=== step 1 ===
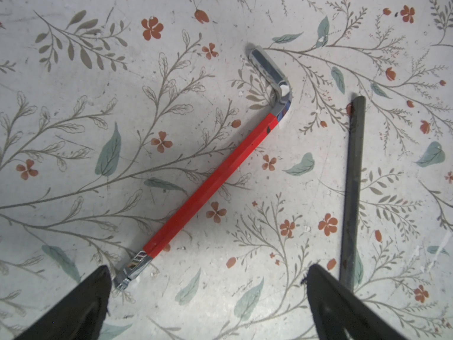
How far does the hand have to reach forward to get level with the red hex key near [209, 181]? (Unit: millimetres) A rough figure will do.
58 millimeters
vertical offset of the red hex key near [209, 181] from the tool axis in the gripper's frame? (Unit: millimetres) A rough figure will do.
up: 14 millimeters
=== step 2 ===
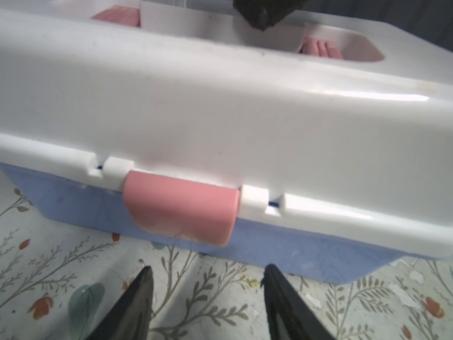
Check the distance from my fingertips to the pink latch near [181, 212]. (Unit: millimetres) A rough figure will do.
37 millimeters
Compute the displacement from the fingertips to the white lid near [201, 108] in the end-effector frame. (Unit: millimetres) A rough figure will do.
left: 2 millimeters, up: 73 millimeters, forward: 7 millimeters
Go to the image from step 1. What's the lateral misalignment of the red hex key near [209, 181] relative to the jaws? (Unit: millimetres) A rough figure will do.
right: 2 millimeters
